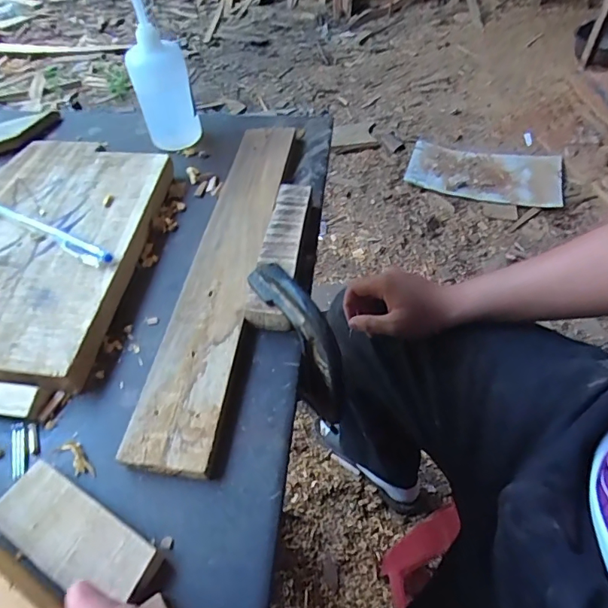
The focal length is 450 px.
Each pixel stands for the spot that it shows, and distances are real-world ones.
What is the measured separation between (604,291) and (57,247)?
47.8 cm

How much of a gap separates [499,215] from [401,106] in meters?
0.824

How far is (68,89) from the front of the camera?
2289 mm

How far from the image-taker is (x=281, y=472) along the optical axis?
0.235 m

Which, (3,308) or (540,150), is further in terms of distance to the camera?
(540,150)

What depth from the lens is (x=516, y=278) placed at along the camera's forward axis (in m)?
0.482

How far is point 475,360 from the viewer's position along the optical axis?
0.509 meters

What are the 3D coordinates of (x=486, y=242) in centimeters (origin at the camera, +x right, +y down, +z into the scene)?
(58.6, -19.7, 146.1)

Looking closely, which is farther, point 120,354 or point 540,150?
point 540,150

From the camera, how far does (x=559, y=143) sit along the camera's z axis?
177.0cm

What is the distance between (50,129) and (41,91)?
91.33 inches

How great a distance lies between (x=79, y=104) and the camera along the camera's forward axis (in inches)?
89.40

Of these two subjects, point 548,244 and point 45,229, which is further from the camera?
point 548,244

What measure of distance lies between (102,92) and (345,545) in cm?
233.6

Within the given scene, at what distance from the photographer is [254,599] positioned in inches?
7.94

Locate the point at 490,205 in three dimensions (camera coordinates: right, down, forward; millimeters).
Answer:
(646, -340, 1579)

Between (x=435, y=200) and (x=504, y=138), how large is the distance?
20.52 inches

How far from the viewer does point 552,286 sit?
0.462 meters

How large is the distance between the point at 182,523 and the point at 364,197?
4.973 feet

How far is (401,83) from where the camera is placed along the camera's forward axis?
88.04 inches

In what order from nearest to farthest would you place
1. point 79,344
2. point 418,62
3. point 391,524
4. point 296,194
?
point 79,344, point 296,194, point 391,524, point 418,62

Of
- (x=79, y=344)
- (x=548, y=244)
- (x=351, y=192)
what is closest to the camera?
(x=79, y=344)

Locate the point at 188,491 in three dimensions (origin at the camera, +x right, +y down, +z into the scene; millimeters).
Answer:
(-59, 95, 230)
